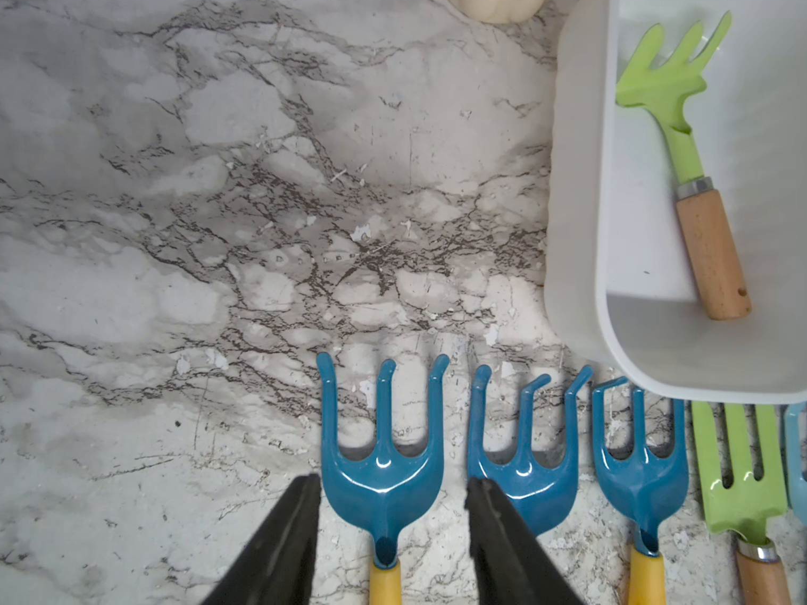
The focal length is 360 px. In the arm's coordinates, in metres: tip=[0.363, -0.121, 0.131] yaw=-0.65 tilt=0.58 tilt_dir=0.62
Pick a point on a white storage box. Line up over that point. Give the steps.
White storage box: pixel (787, 188)
Where the gripper would land: (353, 400)
Offset right in the image ~ 0.265 m
Offset up in the image ~ 0.121 m
Image right, in the arm's axes = (cos(yaw), sin(yaw)) = (cos(-0.65), sin(-0.65)) = (0.796, -0.605)
Image up, in the arm's axes = (-sin(yaw), cos(yaw)) = (0.605, 0.796)
Move = offset right * image right + offset up * image up = 0.265 * (0.796, -0.605) + 0.121 * (0.605, 0.796) = (0.284, -0.064) m
Goal = tip + move = (0.363, -0.121) + (0.284, -0.064) = (0.647, -0.185) m
Length of the move = sqrt(0.284**2 + (-0.064)**2) = 0.291 m
Lined up to begin with (within 0.02 m)? 0.291 >= 0.02, so no
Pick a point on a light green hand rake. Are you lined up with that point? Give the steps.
Light green hand rake: pixel (672, 99)
Where the gripper would land: (353, 400)
Offset right in the image ~ 0.210 m
Offset up in the image ~ 0.183 m
Image right, in the arm's axes = (cos(yaw), sin(yaw)) = (cos(-0.65), sin(-0.65)) = (0.796, -0.605)
Image up, in the arm's axes = (-sin(yaw), cos(yaw)) = (0.605, 0.796)
Move = offset right * image right + offset up * image up = 0.210 * (0.796, -0.605) + 0.183 * (0.605, 0.796) = (0.278, 0.019) m
Goal = tip + move = (0.363, -0.121) + (0.278, 0.019) = (0.641, -0.102) m
Length of the move = sqrt(0.278**2 + 0.019**2) = 0.279 m
Lined up (within 0.02 m)? 0.279 >= 0.02, so no
